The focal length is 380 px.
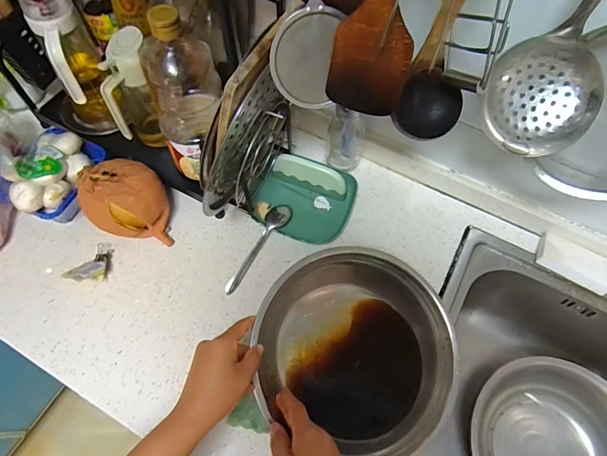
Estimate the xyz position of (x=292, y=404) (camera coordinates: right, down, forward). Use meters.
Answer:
(-0.012, 0.190, 0.409)

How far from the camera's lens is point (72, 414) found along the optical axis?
1.089 metres

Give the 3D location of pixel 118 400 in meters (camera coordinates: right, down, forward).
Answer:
(-0.241, 0.225, 0.495)

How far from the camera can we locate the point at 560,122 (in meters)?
0.402

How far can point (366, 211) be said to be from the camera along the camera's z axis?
0.630 m

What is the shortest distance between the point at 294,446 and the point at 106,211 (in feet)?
1.278

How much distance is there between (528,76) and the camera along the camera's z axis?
399mm

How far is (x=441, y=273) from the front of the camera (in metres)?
0.585

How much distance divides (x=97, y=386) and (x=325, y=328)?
1.020ft

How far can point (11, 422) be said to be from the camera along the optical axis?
901 millimetres

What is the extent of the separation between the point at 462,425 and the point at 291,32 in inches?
25.90

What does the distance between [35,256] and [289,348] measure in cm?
41.4

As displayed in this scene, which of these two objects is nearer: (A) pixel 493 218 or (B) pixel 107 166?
(B) pixel 107 166

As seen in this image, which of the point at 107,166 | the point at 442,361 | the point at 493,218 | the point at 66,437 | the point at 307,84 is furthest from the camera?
the point at 66,437

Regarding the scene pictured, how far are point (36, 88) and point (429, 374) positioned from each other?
2.610ft

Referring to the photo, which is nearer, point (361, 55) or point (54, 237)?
point (361, 55)

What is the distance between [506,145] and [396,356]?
0.293m

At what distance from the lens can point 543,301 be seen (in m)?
0.641

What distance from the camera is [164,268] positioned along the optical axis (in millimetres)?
577

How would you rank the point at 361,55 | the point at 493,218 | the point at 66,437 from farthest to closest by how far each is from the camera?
the point at 66,437, the point at 493,218, the point at 361,55

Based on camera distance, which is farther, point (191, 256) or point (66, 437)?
point (66, 437)

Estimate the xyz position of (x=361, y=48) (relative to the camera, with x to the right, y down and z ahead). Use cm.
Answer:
(5.5, -17.1, 36.1)

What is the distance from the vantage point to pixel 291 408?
40.4cm
